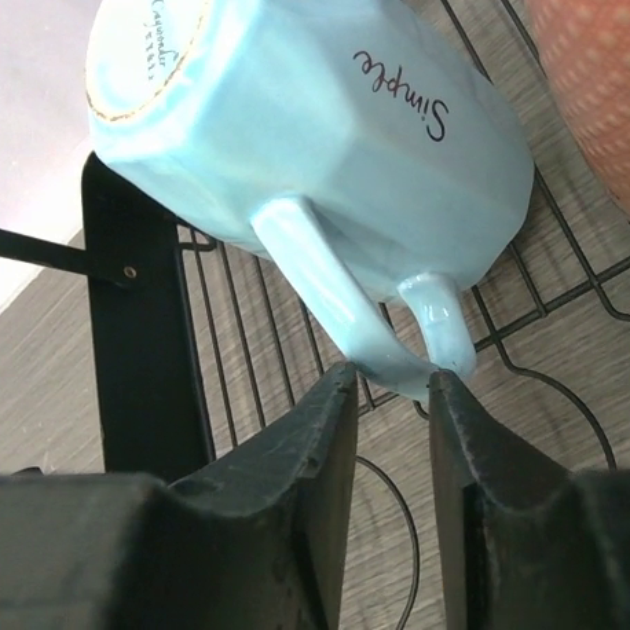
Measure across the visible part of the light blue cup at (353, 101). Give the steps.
True size ≈ 7.1 cm
Edge pixels: (237, 244), (419, 21)
Apparent size = sqrt((419 - 237)^2 + (244 - 21)^2) = 288 px
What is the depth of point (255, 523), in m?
0.05
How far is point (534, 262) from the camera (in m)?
0.21
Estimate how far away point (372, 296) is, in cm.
16.8
